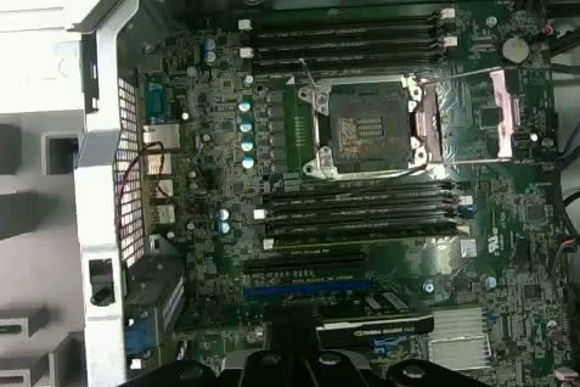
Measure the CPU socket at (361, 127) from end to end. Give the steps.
Actual size: about 9.1 cm
Edges: (314, 130), (438, 123)
Size in the image = sqrt((438 - 314)^2 + (130 - 123)^2) = 124 px
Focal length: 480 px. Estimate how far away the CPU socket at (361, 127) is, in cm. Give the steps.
Depth = focal length * actual size / size in the image = 480 * 9.1 / 124 = 35.2 cm
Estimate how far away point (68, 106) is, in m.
0.373
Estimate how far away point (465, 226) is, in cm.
34.0
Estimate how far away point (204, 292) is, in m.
0.352
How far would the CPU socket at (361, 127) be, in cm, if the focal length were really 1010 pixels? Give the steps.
Depth = focal length * actual size / size in the image = 1010 * 9.1 / 124 = 74.1 cm
